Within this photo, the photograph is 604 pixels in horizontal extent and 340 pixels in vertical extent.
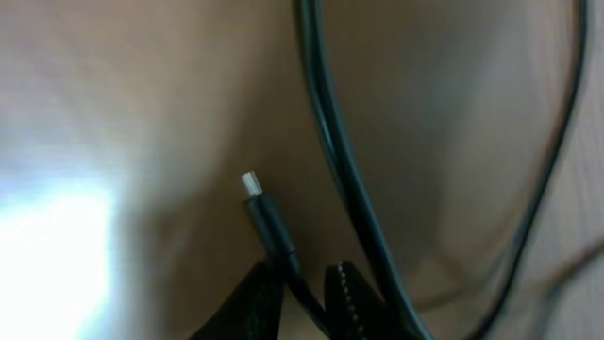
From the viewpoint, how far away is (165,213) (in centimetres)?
8.7

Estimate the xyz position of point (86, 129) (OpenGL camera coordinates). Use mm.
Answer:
(-56, 10, -78)

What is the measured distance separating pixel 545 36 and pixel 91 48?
0.593 feet

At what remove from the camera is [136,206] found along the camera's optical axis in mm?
84

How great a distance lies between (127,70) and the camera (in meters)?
0.080

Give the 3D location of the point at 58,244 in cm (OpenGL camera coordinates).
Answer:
(-6.3, -1.9, -7.8)

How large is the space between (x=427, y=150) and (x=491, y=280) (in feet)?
0.251

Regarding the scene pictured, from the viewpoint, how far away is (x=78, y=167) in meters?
0.078

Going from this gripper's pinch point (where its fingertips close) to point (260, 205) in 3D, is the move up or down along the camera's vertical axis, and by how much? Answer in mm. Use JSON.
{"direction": "up", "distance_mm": 23}

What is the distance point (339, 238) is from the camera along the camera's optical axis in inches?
4.29

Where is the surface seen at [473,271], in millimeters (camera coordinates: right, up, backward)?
(77, -46, -139)

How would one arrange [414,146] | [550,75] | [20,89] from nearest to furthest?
1. [20,89]
2. [414,146]
3. [550,75]

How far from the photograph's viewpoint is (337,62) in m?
0.102

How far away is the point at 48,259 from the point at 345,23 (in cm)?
10.9

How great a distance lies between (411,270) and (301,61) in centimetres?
9.2

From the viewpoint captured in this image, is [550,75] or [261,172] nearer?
[261,172]

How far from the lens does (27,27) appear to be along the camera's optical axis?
7.1 cm

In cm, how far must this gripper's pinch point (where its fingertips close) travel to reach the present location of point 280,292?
0.8

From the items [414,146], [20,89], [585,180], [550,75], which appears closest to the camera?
[20,89]

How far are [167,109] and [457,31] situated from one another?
112 mm

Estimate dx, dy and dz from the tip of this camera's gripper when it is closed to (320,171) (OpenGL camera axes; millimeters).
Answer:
(6, 33, -8)

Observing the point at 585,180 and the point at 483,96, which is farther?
the point at 585,180

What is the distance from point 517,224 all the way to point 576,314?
0.085 meters

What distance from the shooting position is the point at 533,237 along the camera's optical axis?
6.07 inches

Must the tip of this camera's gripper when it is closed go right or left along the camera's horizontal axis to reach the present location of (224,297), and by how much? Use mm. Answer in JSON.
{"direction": "left", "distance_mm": 24}

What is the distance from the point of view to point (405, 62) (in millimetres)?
113
